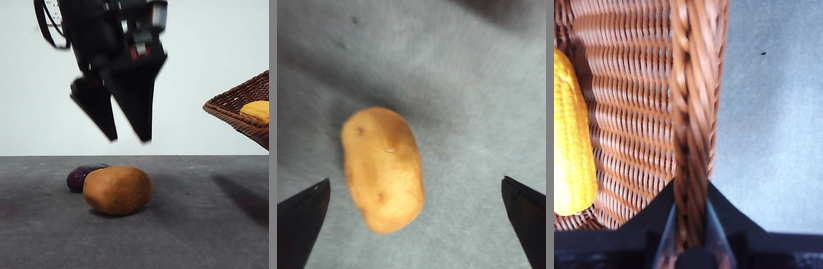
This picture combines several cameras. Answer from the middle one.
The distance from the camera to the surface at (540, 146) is nine inches.
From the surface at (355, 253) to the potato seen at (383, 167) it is four inches.
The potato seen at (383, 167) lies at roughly seven inches from the camera.
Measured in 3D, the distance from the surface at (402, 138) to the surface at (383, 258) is five inches.
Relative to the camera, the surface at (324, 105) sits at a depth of nine inches.
